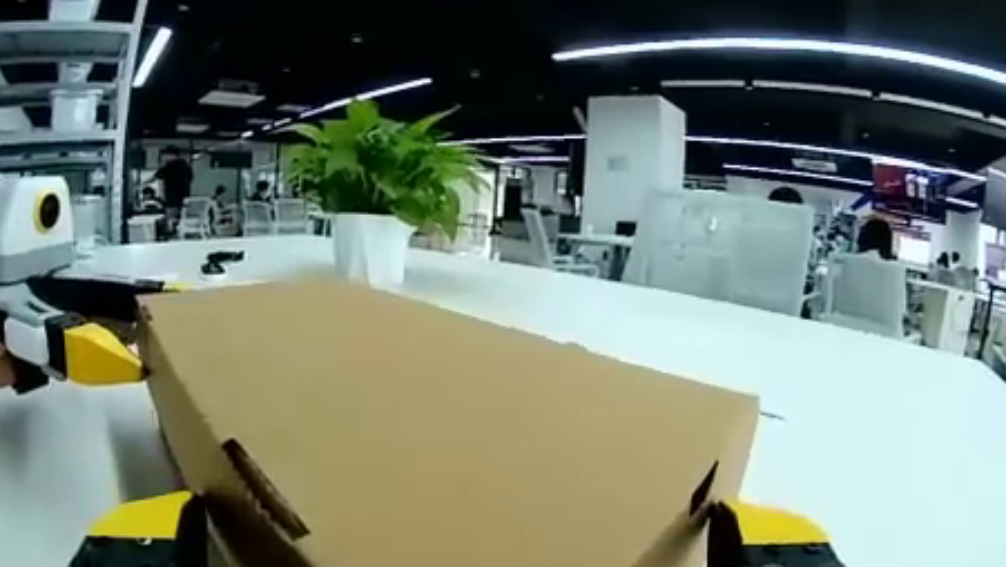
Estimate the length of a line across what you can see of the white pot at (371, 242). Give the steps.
Physical span ≈ 13.1 cm
Edges: (335, 251), (407, 251)
Span in pixels = 407 − 335 = 72 px
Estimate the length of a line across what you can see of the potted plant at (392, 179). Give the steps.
Physical span ≈ 25.8 cm
Edges: (331, 213), (458, 145)
Span in pixels = √((458 − 331)² + (213 − 145)²) = 144 px
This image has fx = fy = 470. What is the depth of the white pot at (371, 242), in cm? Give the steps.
Depth = focal length × physical span / span in pixels = 470 × 13.1 / 72 = 85.5 cm
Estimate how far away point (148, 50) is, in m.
3.489
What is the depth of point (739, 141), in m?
4.832
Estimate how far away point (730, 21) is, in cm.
261.7
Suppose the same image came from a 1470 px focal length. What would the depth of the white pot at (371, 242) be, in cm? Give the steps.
Depth = focal length × physical span / span in pixels = 1470 × 13.1 / 72 = 267.5 cm
